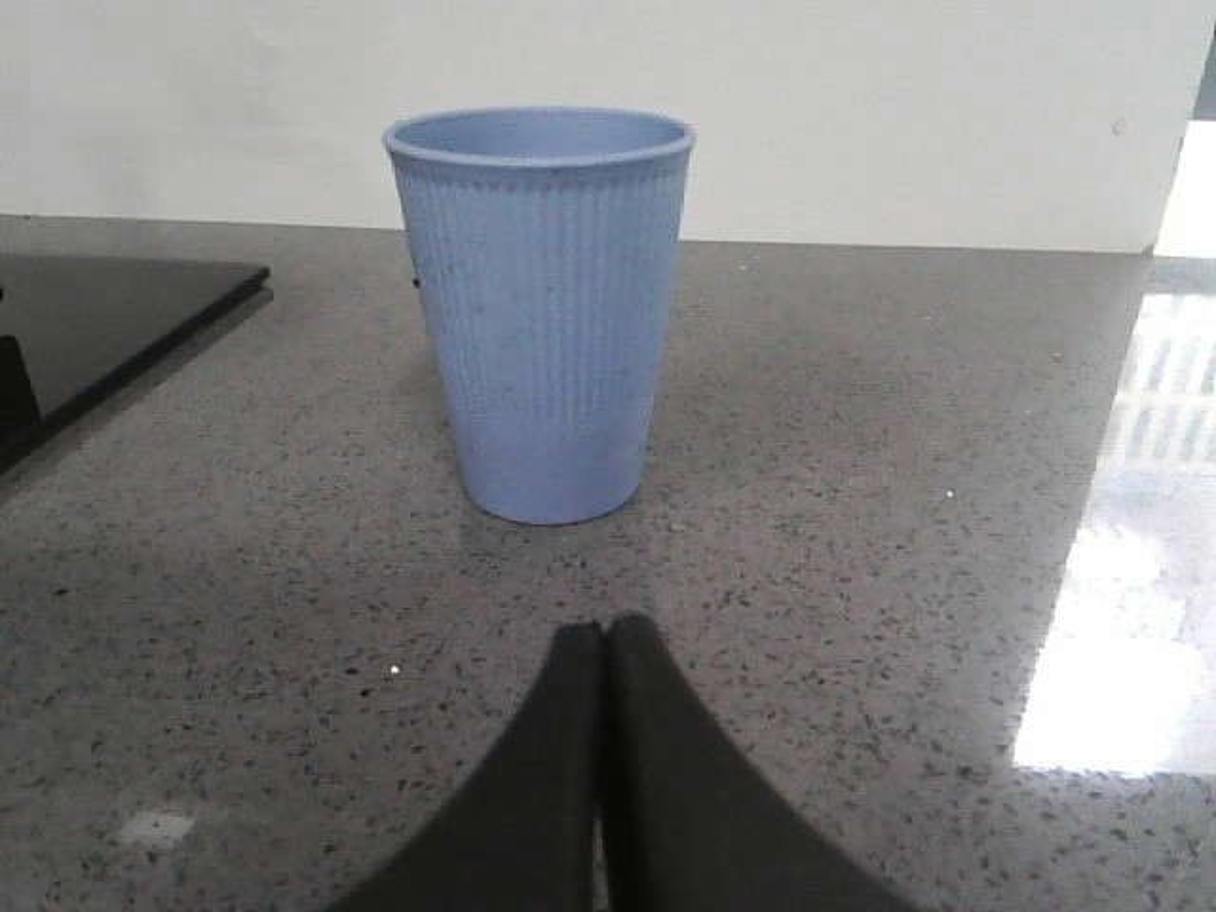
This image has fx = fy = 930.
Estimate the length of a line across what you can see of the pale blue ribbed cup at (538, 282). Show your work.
Real size ≈ 12.5 cm
Endpoints: (538, 107), (538, 523)
Size in pixels = 523 − 107 = 416 px
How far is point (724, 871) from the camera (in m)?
0.064
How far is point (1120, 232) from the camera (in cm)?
53.0
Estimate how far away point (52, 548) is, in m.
0.267
